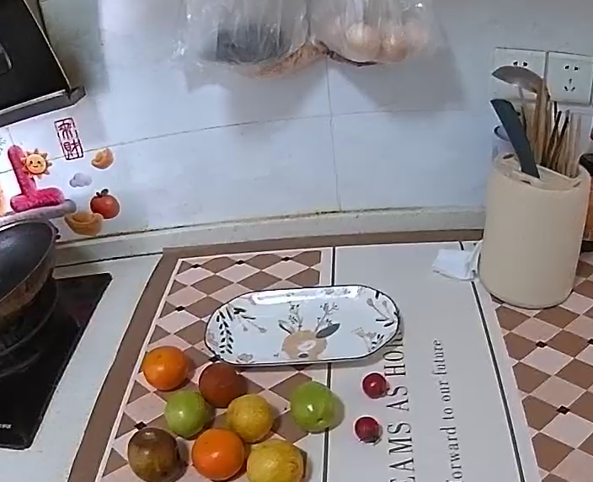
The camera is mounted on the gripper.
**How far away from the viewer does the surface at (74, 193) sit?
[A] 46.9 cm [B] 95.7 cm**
B

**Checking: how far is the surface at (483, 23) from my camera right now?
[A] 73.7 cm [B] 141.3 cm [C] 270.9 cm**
A

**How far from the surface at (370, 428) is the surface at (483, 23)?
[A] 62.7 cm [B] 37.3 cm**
A

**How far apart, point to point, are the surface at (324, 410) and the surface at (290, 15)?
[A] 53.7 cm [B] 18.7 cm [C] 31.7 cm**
A

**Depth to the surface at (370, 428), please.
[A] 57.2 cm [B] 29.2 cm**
A

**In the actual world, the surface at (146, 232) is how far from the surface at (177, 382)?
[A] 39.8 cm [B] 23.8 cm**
A

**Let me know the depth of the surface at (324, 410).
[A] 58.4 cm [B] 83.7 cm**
A

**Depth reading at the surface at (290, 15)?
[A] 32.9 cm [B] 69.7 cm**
B

